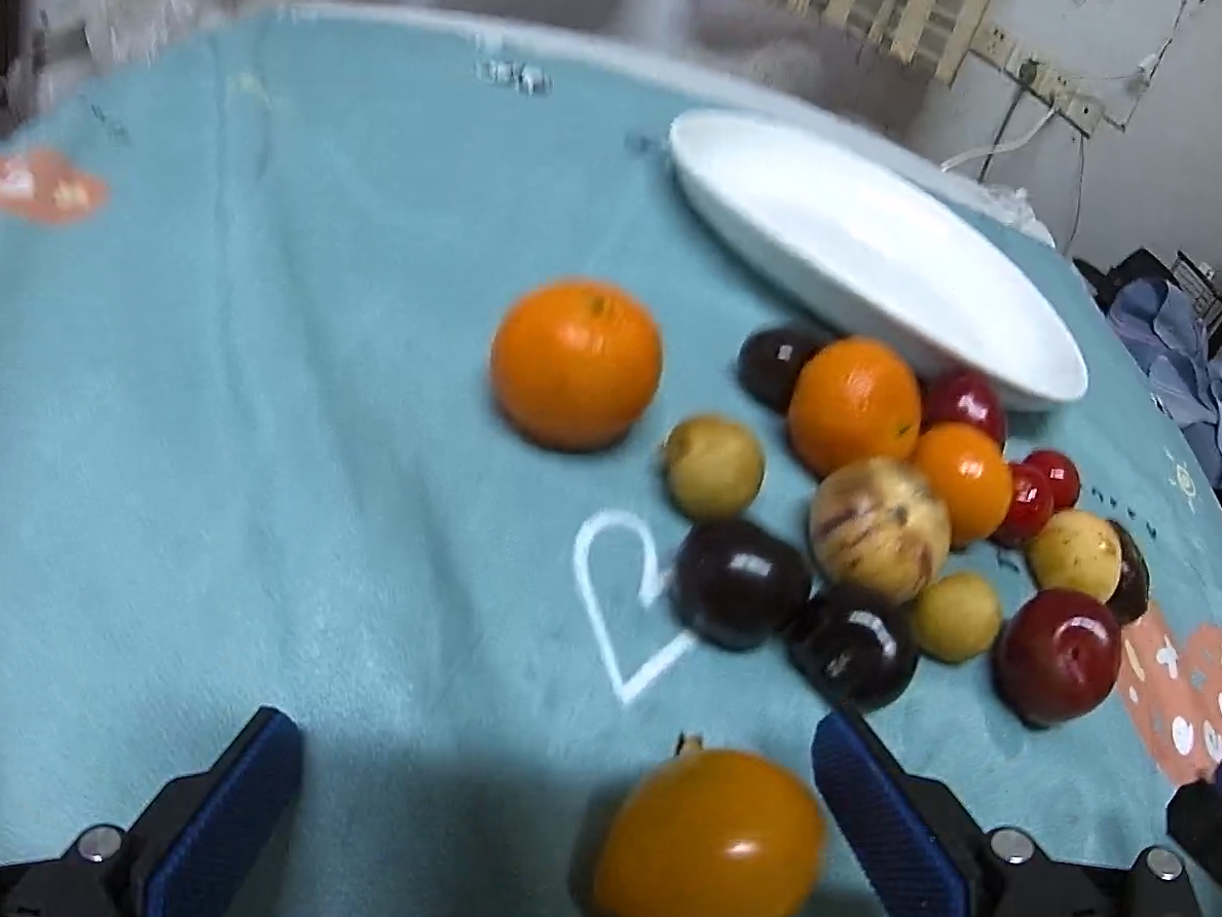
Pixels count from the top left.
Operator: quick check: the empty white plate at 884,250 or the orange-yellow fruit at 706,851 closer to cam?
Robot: The orange-yellow fruit
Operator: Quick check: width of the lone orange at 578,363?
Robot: 4.4 centimeters
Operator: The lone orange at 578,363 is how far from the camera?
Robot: 14.8 centimeters
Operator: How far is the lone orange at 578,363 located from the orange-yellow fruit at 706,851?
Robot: 11.1 centimeters
